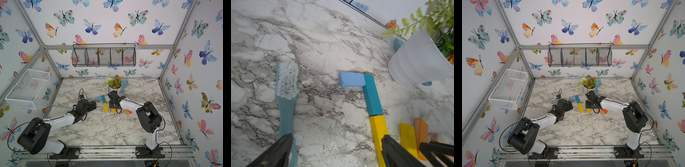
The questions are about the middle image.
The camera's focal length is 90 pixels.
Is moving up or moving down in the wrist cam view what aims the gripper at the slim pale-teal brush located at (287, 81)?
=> up
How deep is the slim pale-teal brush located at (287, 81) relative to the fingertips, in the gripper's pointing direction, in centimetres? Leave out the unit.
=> 7.9
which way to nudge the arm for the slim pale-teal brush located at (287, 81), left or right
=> left
